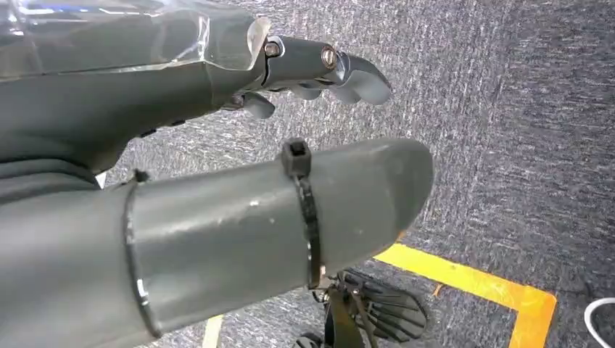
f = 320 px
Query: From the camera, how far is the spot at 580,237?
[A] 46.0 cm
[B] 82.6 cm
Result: A
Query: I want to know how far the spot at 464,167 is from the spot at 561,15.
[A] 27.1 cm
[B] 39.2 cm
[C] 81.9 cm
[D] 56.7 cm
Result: A
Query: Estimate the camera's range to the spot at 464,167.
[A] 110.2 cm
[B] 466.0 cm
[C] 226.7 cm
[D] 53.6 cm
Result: D
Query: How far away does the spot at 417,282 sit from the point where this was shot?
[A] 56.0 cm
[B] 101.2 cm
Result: A
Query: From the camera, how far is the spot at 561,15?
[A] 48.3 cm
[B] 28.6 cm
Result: A
